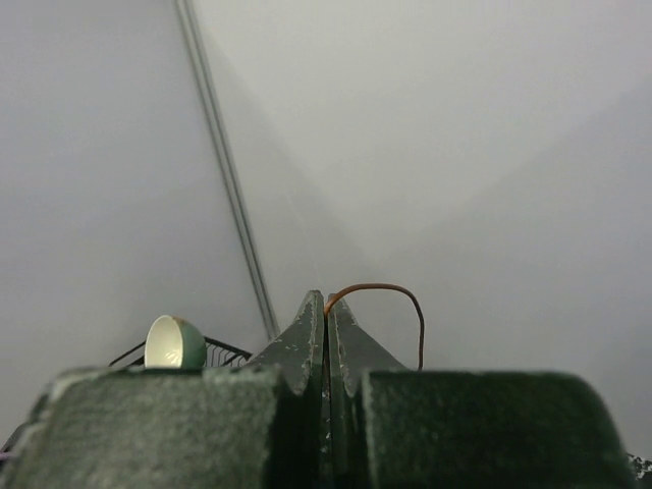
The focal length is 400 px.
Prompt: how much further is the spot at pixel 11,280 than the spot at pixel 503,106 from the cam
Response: approx. 4.0 in

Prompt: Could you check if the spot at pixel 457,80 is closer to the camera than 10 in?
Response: no

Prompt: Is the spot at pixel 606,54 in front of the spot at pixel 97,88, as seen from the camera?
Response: yes

